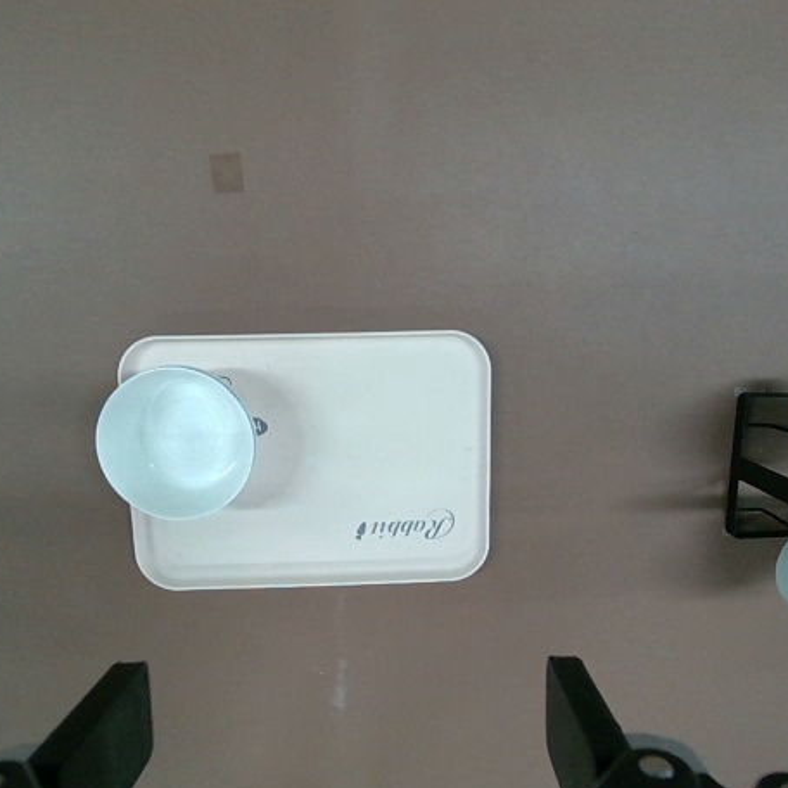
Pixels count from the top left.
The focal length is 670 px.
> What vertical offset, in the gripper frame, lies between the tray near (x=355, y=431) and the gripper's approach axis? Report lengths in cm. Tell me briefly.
About 1.6cm up.
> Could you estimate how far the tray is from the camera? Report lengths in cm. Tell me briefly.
About 57.1cm from the camera.
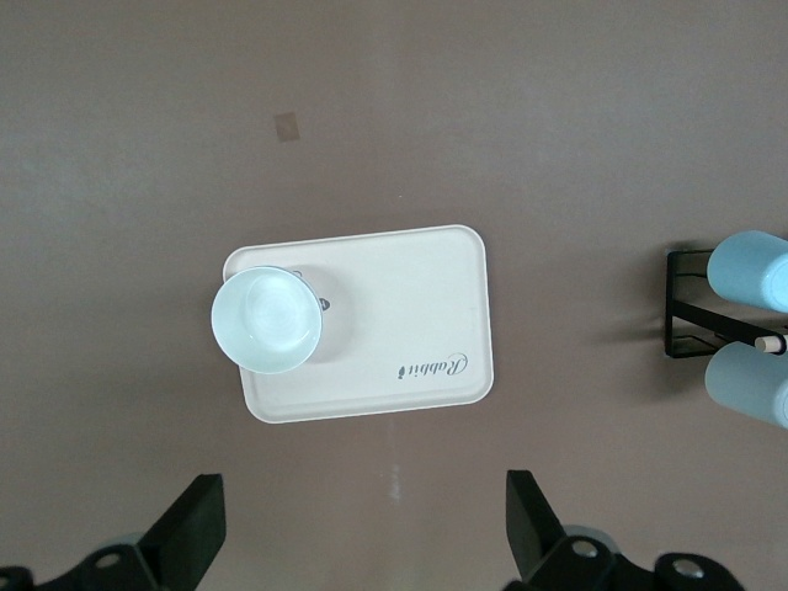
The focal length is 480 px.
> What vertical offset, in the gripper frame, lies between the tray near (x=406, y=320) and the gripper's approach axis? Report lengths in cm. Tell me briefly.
About 0.2cm up.
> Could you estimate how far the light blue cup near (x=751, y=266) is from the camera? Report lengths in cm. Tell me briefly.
About 43.3cm from the camera.
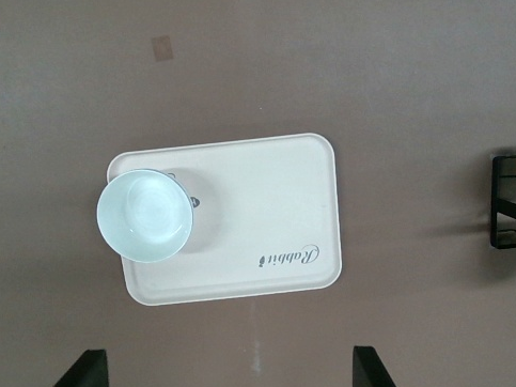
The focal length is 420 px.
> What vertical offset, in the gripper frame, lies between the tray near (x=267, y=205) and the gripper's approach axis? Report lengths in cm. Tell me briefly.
About 1.7cm up.
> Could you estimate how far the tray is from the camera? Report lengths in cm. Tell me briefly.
About 57.4cm from the camera.
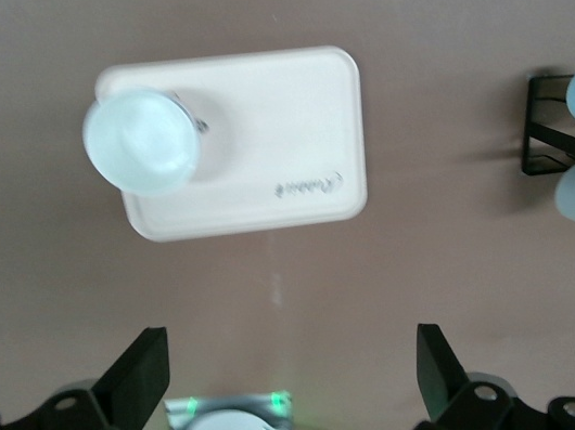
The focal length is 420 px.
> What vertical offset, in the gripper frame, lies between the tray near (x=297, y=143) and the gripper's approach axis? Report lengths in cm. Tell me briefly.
About 6.9cm up.
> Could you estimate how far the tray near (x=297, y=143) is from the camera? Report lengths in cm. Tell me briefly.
About 53.1cm from the camera.
